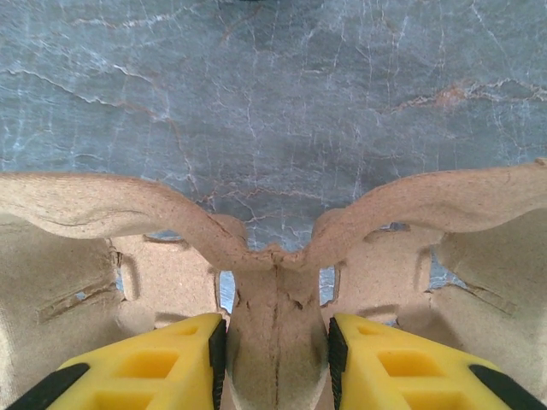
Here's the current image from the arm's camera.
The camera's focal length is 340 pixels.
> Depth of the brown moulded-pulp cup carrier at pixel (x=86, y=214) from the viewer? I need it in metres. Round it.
roughly 0.08 metres
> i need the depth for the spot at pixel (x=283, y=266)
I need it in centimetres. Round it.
roughly 8 centimetres
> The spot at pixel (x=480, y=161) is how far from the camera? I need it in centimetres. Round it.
roughly 18 centimetres
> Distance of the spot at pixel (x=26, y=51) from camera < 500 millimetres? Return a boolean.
true
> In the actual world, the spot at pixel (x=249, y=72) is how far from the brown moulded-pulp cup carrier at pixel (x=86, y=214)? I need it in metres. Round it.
roughly 0.13 metres
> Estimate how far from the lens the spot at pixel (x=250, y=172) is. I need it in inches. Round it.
roughly 7 inches
